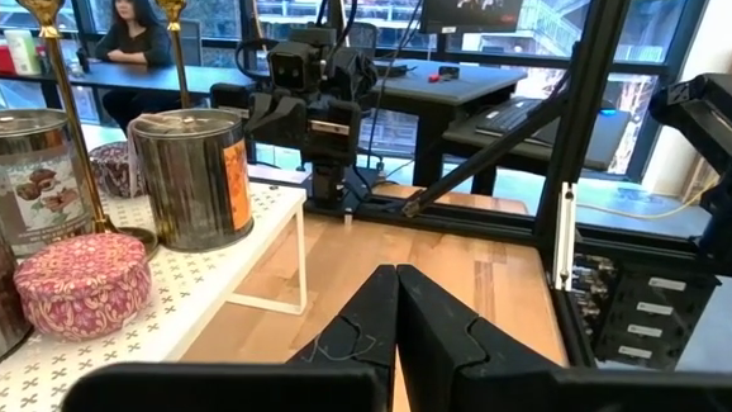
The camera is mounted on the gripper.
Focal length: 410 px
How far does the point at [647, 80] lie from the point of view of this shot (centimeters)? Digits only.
300.7
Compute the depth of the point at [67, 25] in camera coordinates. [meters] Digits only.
3.513
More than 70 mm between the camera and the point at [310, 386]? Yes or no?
No.
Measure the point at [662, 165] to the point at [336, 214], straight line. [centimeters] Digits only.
329.6
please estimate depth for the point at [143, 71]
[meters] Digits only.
2.455
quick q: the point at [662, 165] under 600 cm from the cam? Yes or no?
Yes.
